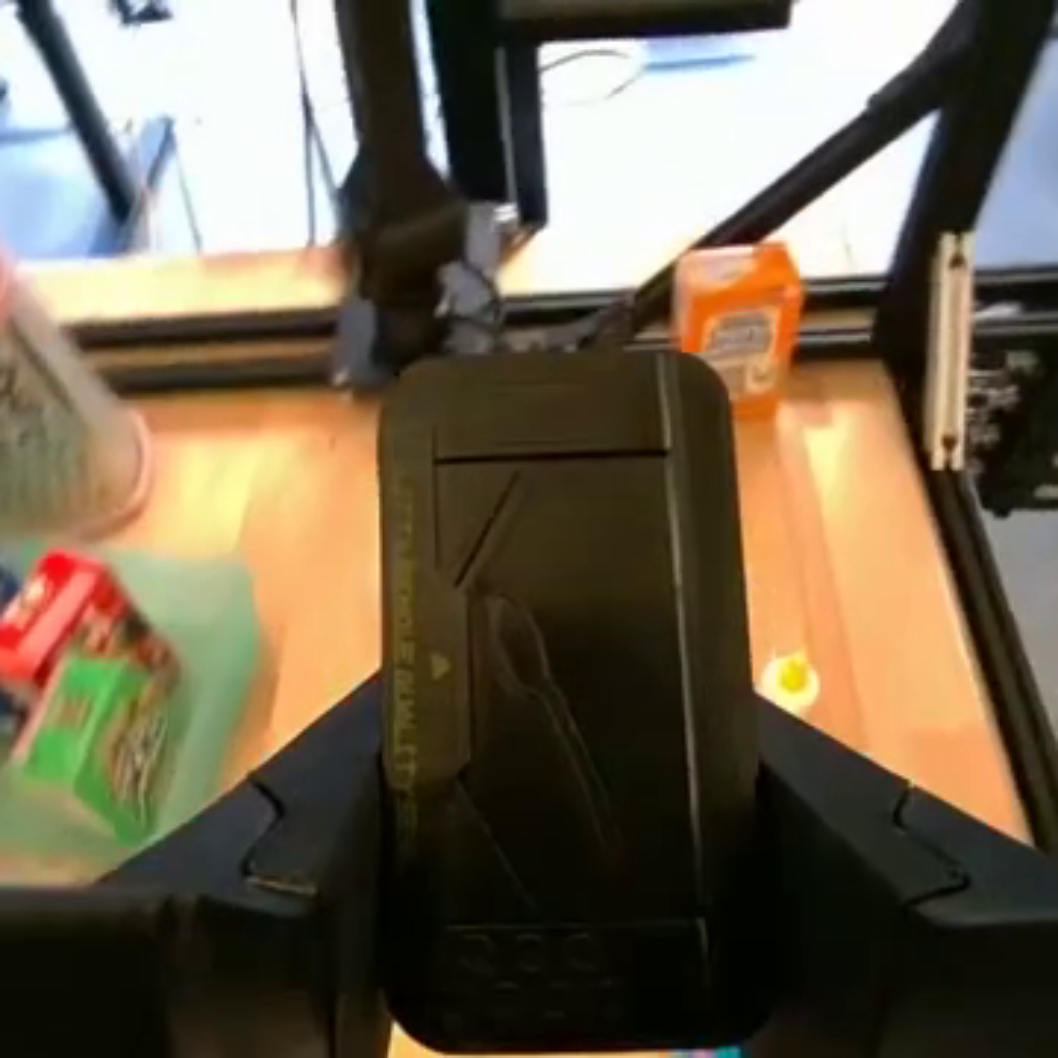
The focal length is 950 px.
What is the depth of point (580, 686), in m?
0.080
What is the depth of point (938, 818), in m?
0.069
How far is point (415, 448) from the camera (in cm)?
8.6
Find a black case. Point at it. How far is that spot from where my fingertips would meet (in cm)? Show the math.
Where the fingertips would meet: pixel (543, 705), depth ≈ 11.0 cm
Black case: pixel (568, 671), depth ≈ 8.1 cm
Ahead = object depth − fingertip depth = 8.1 − 11.0 = -2.9 cm
Right of the fingertips ≈ -0.1 cm
Down from the fingertips ≈ -0.8 cm
Straight-line distance = √(ahead² + right² + down²) = √((-2.9)² + (-0.1)² + (-0.8)²) = 3.0 cm
